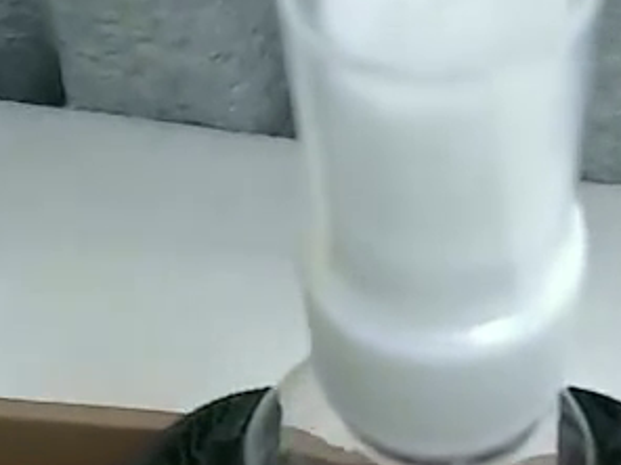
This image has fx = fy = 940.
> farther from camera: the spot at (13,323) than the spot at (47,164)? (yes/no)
No.
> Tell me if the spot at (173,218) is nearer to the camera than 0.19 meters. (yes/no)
No.
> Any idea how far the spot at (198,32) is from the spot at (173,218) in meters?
About 0.053 meters.
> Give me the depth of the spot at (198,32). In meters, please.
About 0.277 meters.
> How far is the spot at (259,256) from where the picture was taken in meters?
About 0.269 meters.
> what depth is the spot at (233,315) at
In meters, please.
About 0.253 meters.
